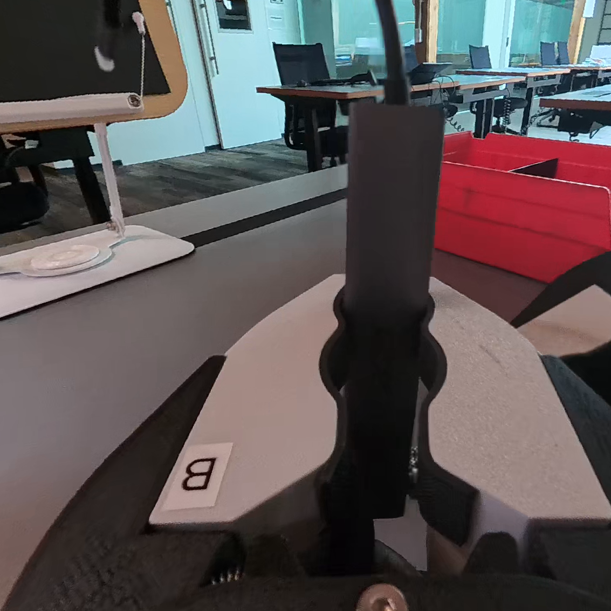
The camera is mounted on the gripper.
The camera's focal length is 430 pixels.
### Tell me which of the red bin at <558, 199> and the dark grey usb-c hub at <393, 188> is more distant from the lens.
The red bin

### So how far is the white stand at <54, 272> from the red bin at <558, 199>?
Approximately 501 millimeters

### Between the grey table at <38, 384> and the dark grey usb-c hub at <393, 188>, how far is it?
Approximately 326 millimeters

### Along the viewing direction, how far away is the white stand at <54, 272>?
Approximately 508 millimeters

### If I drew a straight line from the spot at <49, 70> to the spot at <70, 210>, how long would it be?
Approximately 3307 millimeters

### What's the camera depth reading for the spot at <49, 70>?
Approximately 451 millimeters

